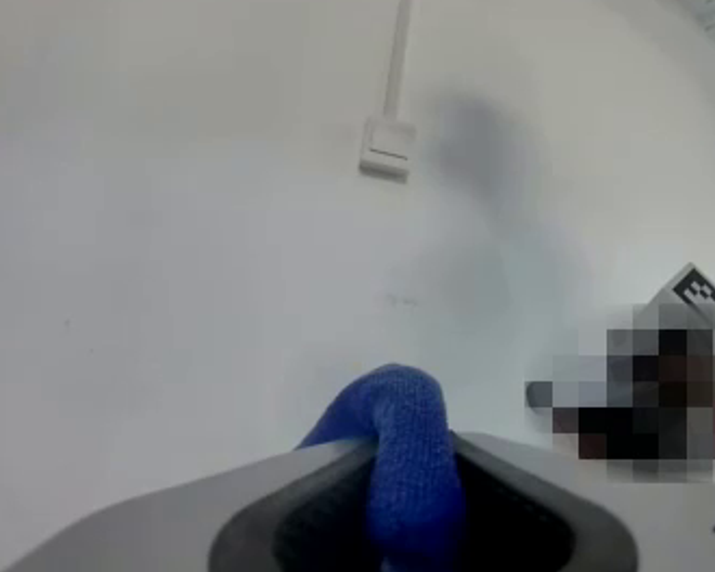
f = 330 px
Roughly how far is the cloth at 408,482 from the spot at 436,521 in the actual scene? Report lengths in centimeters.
roughly 1.3 centimeters
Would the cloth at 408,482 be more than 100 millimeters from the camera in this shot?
No.
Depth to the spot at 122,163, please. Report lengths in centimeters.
About 47.3 centimeters from the camera.
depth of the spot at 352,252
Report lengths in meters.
About 0.550 meters from the camera.
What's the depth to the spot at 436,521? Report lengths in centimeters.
The depth is 7.5 centimeters.
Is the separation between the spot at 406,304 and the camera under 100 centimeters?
Yes.
